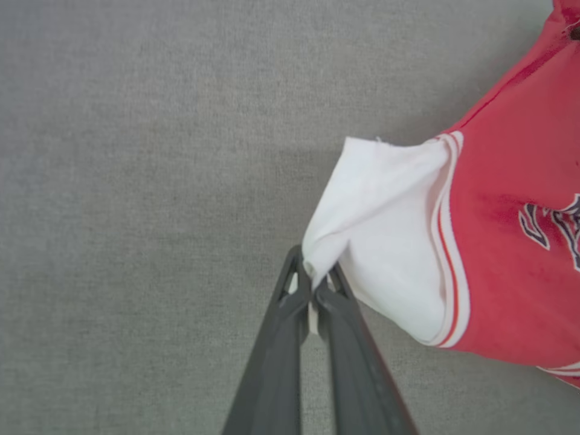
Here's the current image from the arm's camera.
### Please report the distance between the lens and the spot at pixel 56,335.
15.7 centimetres

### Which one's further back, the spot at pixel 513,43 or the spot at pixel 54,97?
the spot at pixel 513,43

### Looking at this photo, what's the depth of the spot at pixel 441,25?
23.2 centimetres

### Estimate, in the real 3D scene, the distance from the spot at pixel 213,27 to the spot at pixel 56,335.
20.9 centimetres

